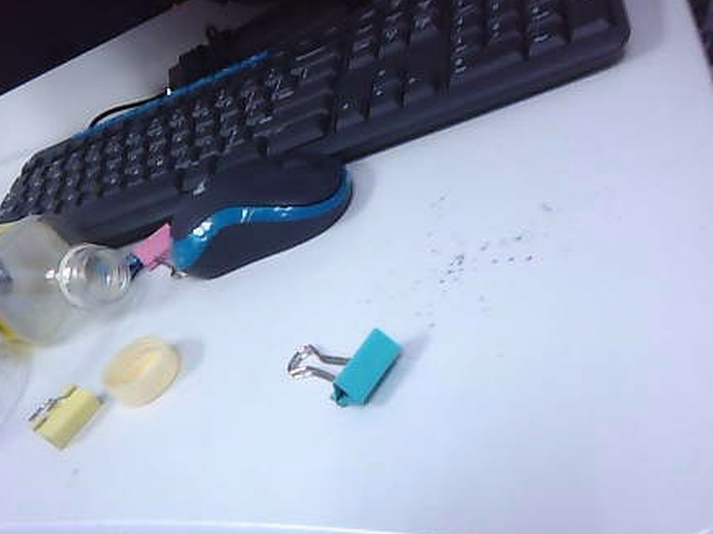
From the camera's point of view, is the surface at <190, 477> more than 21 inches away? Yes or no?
no

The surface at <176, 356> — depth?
Roughly 0.321 meters from the viewpoint.

